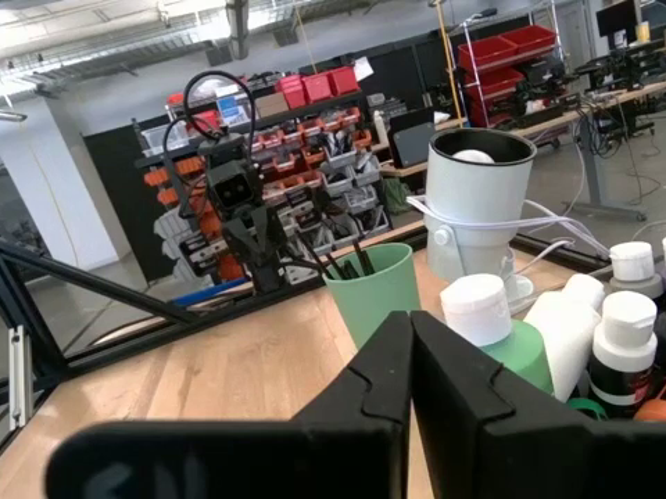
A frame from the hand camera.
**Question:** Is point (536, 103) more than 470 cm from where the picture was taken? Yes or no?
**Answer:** No.

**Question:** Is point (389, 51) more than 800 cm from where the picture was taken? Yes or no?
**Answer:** No.

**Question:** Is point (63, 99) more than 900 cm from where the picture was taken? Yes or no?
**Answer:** No.

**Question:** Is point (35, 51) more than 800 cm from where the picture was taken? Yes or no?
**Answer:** No.

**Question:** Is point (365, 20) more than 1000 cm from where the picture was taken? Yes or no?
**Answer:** No.

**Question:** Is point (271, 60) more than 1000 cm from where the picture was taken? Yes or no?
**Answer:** No.

